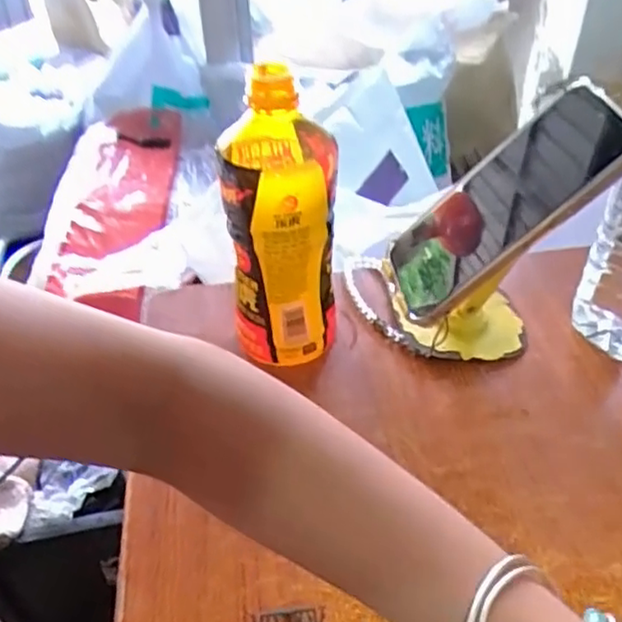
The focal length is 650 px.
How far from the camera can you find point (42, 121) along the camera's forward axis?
3.929 feet

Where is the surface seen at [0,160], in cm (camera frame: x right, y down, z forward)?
(-56.8, -27.6, 118.1)

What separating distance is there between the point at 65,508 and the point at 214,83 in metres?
0.709

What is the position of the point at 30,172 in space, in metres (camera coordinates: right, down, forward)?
(-0.512, -0.253, 1.177)

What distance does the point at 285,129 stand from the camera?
15.55 inches

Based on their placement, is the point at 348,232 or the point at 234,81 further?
the point at 234,81

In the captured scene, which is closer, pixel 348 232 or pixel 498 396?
pixel 498 396

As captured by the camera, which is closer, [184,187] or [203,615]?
[203,615]

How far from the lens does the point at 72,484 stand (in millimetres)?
714

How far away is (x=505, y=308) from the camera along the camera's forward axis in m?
0.478

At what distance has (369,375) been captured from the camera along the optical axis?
434mm

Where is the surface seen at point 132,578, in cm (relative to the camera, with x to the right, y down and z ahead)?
(-9.2, 13.9, 33.5)

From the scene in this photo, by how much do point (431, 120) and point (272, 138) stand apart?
660mm

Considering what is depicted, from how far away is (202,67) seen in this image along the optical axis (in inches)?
42.85

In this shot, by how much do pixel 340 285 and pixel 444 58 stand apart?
664 millimetres

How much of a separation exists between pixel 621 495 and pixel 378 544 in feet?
0.659

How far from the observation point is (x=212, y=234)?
0.587 meters

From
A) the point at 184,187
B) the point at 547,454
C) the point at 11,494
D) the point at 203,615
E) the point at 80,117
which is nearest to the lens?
the point at 203,615

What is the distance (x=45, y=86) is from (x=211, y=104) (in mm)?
396

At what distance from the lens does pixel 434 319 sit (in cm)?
40.7

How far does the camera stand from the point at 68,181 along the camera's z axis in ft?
3.767

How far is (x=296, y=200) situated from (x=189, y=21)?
0.841 m

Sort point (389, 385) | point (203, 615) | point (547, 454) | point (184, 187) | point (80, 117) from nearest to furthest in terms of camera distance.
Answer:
1. point (203, 615)
2. point (547, 454)
3. point (389, 385)
4. point (184, 187)
5. point (80, 117)
